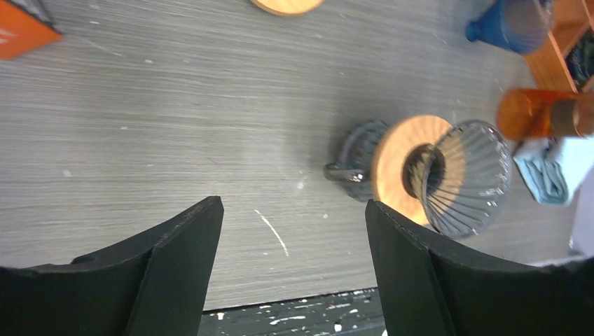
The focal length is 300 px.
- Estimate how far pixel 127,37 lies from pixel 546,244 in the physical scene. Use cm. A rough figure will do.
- approx 79 centimeters
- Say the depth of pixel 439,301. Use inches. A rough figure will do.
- Roughly 3 inches.
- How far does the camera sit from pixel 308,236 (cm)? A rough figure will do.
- Close to 41 centimeters.
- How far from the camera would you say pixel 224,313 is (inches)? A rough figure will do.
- Estimated at 15 inches.
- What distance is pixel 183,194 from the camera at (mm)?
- It's about 340 millimeters away.
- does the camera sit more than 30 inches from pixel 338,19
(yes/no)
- No.
